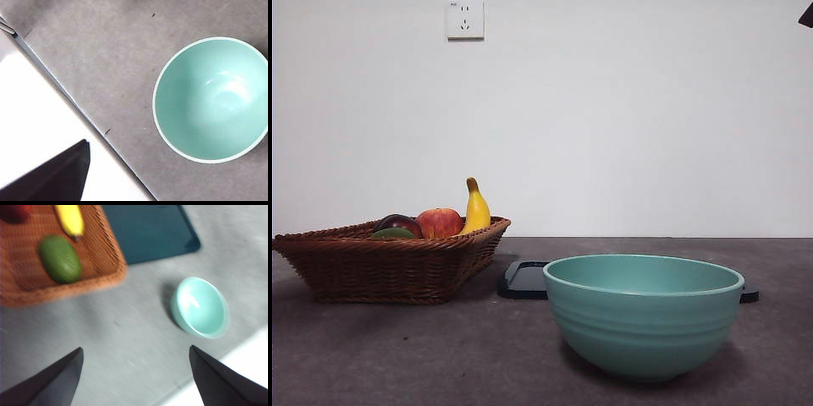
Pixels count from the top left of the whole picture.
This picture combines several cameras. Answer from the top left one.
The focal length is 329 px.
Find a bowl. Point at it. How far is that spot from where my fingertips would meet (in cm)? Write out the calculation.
Where the fingertips would meet: pixel (186, 148), depth ≈ 12.3 cm
Bowl: pixel (215, 99), depth ≈ 35.7 cm
Forward = object depth − fingertip depth = 35.7 − 12.3 = 23.4 cm
Right of the fingertips ≈ 3.4 cm
Down from the fingertips ≈ 0.3 cm
Distance = √(forward² + right² + down²) = √(23.4² + 3.4² + 0.3²) = 23.6 cm
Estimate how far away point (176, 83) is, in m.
0.346
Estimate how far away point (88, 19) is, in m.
0.470
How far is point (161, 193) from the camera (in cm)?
34.7
